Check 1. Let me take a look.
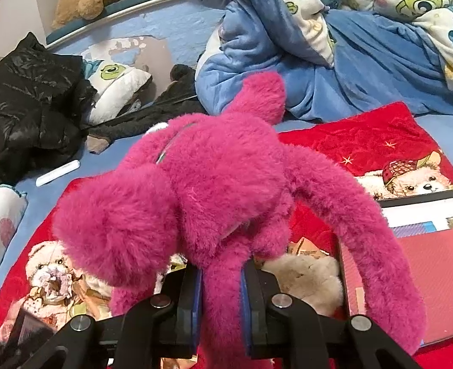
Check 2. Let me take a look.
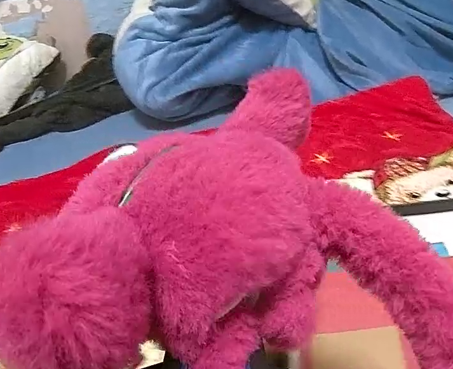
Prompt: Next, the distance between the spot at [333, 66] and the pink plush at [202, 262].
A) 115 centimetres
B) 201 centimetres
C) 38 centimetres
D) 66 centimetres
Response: D

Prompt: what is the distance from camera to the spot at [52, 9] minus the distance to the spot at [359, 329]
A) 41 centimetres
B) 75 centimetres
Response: B

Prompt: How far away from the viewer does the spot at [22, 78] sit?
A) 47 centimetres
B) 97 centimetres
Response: B

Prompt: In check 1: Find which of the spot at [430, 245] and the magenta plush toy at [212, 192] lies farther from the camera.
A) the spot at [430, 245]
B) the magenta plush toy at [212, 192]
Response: A

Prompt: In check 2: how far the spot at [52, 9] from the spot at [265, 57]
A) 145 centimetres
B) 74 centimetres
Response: B

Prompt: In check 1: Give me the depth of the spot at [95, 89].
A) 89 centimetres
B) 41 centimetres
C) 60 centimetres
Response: A

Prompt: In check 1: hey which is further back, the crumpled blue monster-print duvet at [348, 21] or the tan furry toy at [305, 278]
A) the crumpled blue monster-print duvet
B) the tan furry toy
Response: A

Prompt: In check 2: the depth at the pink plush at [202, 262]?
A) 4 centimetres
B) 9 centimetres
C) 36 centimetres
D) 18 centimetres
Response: B

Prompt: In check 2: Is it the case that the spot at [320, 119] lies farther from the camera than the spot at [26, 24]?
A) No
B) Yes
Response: A

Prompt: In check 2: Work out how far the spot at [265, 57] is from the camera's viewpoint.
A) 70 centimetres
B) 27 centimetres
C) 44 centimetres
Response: A

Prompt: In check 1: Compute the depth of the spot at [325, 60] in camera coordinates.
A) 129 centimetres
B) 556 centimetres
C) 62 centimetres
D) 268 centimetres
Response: C

